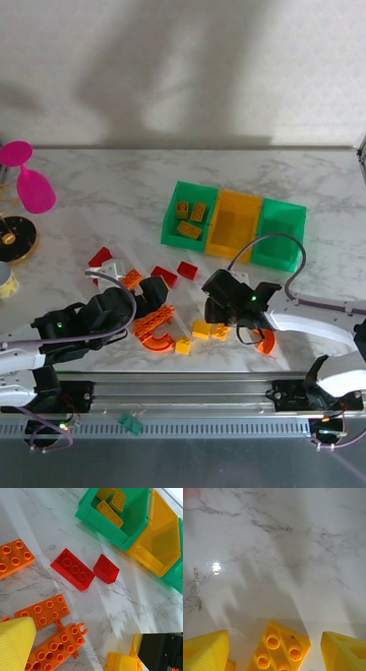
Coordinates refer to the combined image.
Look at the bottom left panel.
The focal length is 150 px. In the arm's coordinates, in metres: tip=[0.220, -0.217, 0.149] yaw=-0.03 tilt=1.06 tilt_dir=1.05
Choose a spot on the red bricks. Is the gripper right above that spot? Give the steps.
Red bricks: pixel (72, 569)
Going straight down, the gripper lands at: (44, 628)
Gap right in the image ≈ 0.024 m
Gap up in the image ≈ 0.086 m
Image right, in the arm's axes = (cos(yaw), sin(yaw)) = (cos(-0.03), sin(-0.03)) = (1.000, -0.030)
Image up, in the arm's axes = (-sin(yaw), cos(yaw)) = (0.030, 1.000)
Move = gap right × image right + gap up × image up = 0.024 × (1.000, -0.030) + 0.086 × (0.030, 1.000) = (0.027, 0.085) m
New position = tip + move = (0.220, -0.217) + (0.027, 0.085) = (0.247, -0.132) m
Length of the move = √(0.027² + 0.085²) = 0.089 m
Lined up (within 0.02 m)? 0.089 ≥ 0.02, so no
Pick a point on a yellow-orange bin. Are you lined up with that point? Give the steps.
Yellow-orange bin: pixel (158, 549)
Going straight down, the gripper lands at: (44, 628)
Gap right in the image ≈ 0.261 m
Gap up in the image ≈ 0.215 m
Image right, in the arm's axes = (cos(yaw), sin(yaw)) = (cos(-0.03), sin(-0.03)) = (1.000, -0.030)
Image up, in the arm's axes = (-sin(yaw), cos(yaw)) = (0.030, 1.000)
Move = gap right × image right + gap up × image up = 0.261 × (1.000, -0.030) + 0.215 × (0.030, 1.000) = (0.267, 0.207) m
New position = tip + move = (0.220, -0.217) + (0.267, 0.207) = (0.487, -0.010) m
Length of the move = √(0.267² + 0.207²) = 0.338 m
Lined up (within 0.02 m)? 0.338 ≥ 0.02, so no
